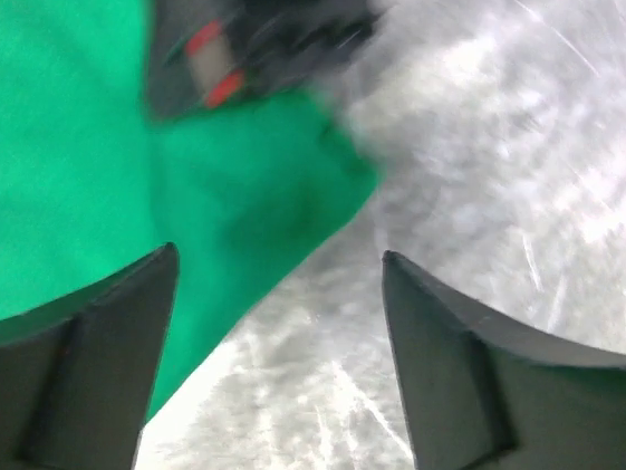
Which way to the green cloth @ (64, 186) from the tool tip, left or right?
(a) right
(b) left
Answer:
(b)
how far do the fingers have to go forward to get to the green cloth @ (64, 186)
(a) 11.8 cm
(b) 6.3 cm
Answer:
(b)
